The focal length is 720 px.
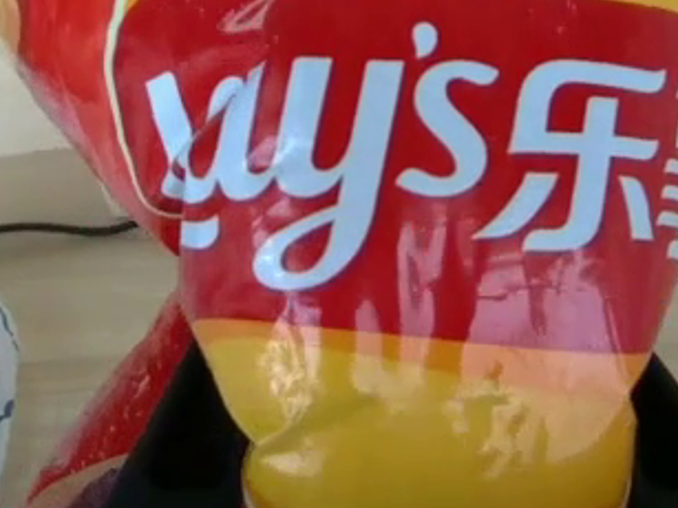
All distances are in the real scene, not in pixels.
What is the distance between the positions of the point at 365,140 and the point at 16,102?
0.517 m

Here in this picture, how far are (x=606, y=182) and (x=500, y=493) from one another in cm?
3.0

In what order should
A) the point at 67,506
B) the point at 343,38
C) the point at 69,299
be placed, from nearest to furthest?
the point at 343,38, the point at 67,506, the point at 69,299

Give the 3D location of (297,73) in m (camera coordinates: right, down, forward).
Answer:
(-0.003, -0.015, 0.061)

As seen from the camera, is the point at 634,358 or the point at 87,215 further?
the point at 87,215

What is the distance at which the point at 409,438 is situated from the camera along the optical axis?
0.064 m

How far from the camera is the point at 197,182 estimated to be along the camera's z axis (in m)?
0.066

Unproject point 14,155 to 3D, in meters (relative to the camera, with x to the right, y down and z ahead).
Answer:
(-0.235, -0.071, 0.537)

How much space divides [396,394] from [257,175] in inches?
0.90

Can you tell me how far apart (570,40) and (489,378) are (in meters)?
0.029

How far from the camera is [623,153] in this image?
6.3 centimetres

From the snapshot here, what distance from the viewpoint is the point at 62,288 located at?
15.37 inches

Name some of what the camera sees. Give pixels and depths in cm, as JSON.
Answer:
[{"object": "chip bag", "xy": [438, 235], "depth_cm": 6.2}]

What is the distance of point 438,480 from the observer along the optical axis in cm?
6.4

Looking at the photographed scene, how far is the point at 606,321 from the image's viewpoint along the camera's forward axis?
0.065 metres

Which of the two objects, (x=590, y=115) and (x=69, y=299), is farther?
(x=69, y=299)

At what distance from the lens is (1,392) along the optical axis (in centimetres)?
28.9

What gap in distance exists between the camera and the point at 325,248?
0.206ft
